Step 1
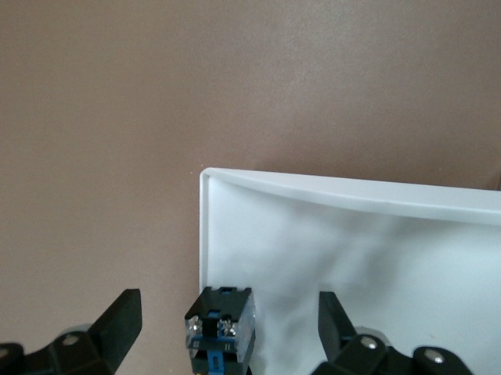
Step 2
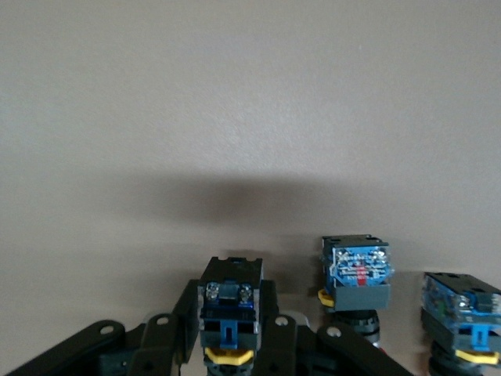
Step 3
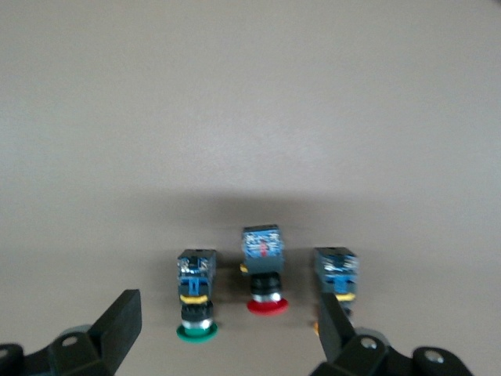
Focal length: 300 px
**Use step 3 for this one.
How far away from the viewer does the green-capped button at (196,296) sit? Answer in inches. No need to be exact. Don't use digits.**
Ten inches

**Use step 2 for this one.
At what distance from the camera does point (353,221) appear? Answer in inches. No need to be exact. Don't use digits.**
Eight inches

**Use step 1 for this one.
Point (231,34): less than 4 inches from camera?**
Nope

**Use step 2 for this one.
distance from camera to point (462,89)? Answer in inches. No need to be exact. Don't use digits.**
Eight inches

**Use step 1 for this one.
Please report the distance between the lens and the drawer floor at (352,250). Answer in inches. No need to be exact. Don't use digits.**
Seven inches

